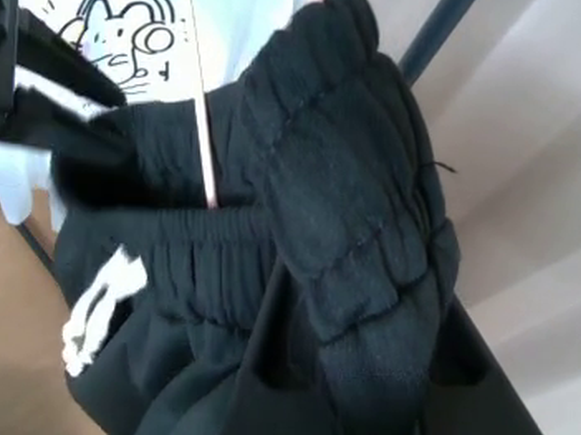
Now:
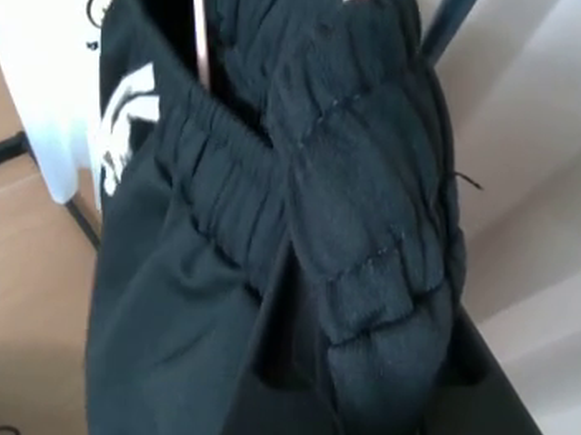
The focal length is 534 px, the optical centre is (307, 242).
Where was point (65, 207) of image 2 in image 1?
[16, 228]
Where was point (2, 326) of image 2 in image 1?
out of view
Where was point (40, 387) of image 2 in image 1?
out of view
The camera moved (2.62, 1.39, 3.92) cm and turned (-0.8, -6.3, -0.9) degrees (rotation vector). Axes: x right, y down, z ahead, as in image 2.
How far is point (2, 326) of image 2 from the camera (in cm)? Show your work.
Same point in image 1: out of view, so can't triangulate
Depth by eye ≈ 107.5 cm
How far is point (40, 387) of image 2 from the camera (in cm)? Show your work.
Same point in image 1: out of view, so can't triangulate
Depth by eye ≈ 103.9 cm
